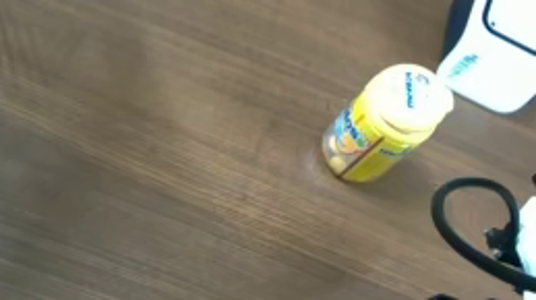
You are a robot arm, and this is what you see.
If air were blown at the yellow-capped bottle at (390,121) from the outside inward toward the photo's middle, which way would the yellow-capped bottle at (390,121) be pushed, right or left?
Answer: Left
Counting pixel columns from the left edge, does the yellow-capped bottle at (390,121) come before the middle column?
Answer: No
